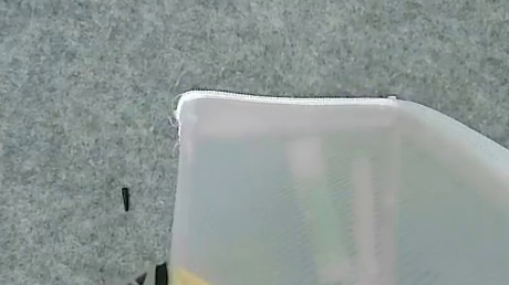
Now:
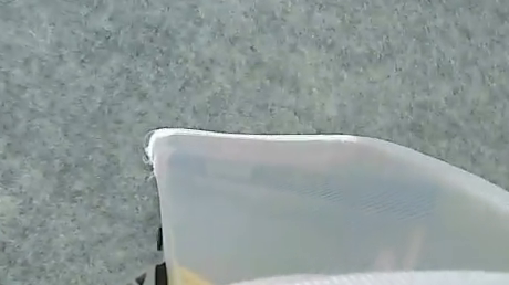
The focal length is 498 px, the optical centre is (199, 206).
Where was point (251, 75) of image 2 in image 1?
[182, 5]
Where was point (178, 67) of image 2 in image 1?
[102, 17]
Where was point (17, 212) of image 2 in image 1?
out of view
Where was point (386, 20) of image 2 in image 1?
out of view
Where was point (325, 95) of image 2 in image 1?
[267, 7]
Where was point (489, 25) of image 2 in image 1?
out of view
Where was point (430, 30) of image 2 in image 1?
out of view
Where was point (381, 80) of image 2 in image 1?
out of view
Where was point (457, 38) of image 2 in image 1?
out of view
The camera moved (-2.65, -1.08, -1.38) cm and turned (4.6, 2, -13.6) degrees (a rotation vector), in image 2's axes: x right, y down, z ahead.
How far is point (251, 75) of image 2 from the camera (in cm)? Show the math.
In image 1: (182, 5)
Lens distortion: small
With the camera's turn undone = (182, 5) rotated by (-4.6, -2, 13.6) degrees = (207, 49)
Shift in x = 207 - 251 = -44 px
Pixels from centre = 207 - 199 = 8 px
Depth = (focal length · move right - pixels from centre · move ahead) / shift = (498 · (-2.65) - 8 · (-1.38)) / (-44) = (-1319.7 - (-11.04)) / (-44) = -1308.66 / (-44) = 29.7 cm
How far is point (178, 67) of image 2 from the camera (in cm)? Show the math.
In image 1: (102, 17)
Lens distortion: small
With the camera's turn undone = (102, 17) rotated by (-4.6, -2, 13.6) degrees = (129, 41)
Shift in x = 129 - 178 = -49 px
Pixels from centre = 129 - 199 = -70 px
Depth = (focal length · move right - pixels from centre · move ahead) / shift = (498 · (-2.65) - (-70) · (-1.38)) / (-49) = (-1319.7 - 96.6) / (-49) = -1416.3 / (-49) = 28.9 cm
